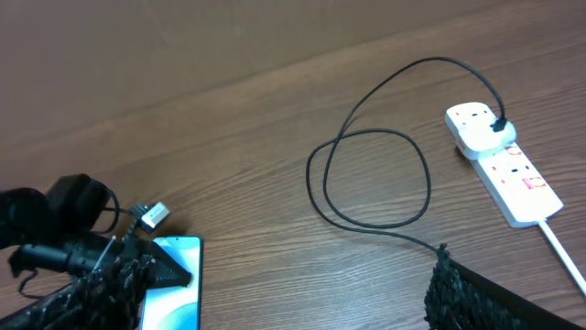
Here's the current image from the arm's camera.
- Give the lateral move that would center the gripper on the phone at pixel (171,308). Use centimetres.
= left 17.9
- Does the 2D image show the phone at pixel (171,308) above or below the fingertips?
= below
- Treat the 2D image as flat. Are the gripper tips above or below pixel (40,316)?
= above
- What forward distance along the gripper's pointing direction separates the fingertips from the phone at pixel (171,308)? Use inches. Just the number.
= 9.4
